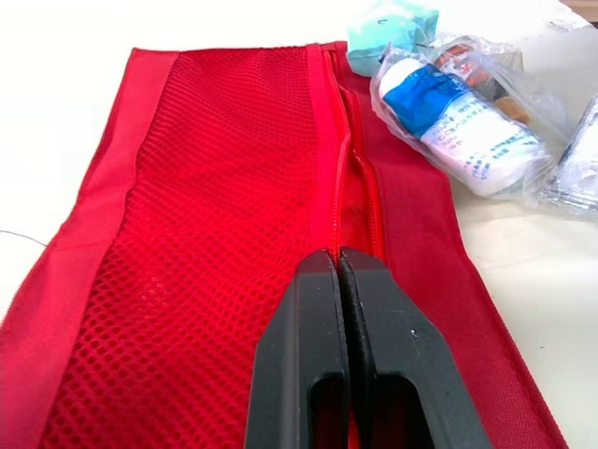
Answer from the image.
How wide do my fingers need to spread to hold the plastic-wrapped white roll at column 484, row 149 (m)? Approximately 0.032 m.
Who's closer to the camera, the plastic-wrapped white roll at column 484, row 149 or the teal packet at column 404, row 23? Should be the plastic-wrapped white roll.
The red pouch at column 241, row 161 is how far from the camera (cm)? About 15.5 cm.
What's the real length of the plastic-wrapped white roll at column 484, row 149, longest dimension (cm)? 7.6 cm or so.
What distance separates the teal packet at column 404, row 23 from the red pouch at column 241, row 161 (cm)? roughly 12.2 cm
